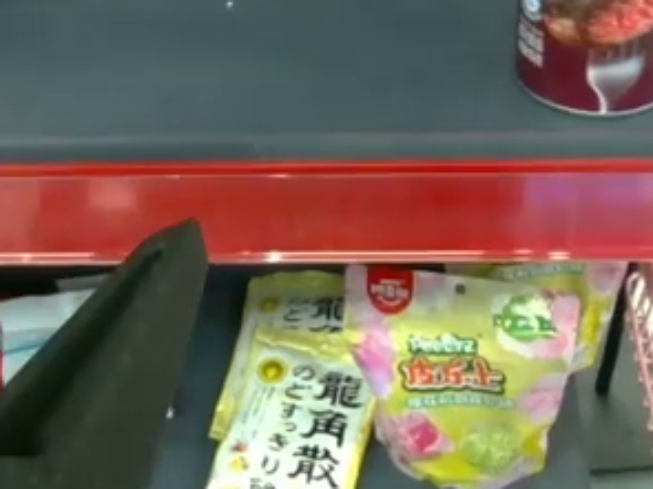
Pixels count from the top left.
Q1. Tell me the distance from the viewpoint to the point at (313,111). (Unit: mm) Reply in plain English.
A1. In this image, the depth of the point at (313,111) is roughly 289 mm.

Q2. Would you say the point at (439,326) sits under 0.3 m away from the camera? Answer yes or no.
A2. No.

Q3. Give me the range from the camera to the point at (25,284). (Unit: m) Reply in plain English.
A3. The camera is separated from the point at (25,284) by 0.794 m.

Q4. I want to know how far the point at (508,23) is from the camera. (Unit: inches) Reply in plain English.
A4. The point at (508,23) lies at roughly 12.7 in from the camera.

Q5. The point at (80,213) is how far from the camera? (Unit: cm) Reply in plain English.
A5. Along the camera's viewing axis, the point at (80,213) is 29.6 cm out.

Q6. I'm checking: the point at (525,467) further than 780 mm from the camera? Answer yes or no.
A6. No.

